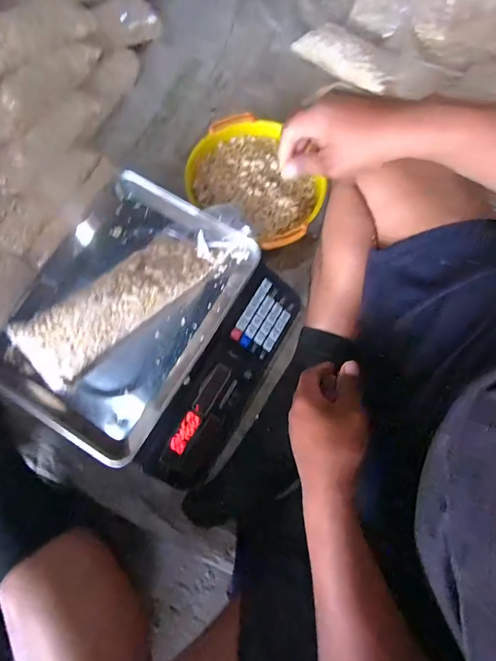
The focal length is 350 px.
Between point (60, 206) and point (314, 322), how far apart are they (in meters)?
0.467

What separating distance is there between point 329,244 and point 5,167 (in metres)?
0.509

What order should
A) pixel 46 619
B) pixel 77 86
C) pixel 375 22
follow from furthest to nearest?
pixel 375 22 > pixel 77 86 > pixel 46 619

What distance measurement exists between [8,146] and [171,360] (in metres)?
0.424

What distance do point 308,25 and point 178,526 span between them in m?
1.003

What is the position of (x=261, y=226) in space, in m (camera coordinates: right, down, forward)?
(0.017, -0.154, 0.534)

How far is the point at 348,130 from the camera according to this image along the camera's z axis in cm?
36.2

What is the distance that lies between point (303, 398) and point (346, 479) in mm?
95

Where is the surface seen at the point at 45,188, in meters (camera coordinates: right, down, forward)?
(-0.339, -0.234, 0.562)

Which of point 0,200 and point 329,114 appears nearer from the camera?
point 329,114

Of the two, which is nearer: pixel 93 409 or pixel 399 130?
pixel 399 130

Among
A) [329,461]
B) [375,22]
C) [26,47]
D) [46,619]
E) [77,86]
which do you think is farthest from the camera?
[375,22]

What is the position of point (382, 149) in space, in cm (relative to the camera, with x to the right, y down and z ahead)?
(13.2, -18.1, 36.8)

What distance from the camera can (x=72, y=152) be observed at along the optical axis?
582mm

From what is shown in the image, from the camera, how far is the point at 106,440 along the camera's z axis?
40.7 cm

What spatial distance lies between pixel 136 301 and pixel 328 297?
0.267m

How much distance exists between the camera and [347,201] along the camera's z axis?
19.38 inches

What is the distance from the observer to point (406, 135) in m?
0.353

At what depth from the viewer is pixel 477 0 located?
2.139 feet

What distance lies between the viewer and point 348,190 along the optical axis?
488 mm

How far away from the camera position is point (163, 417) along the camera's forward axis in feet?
1.457

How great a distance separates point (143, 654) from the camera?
40.4 cm

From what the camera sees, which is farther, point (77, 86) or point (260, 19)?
point (260, 19)
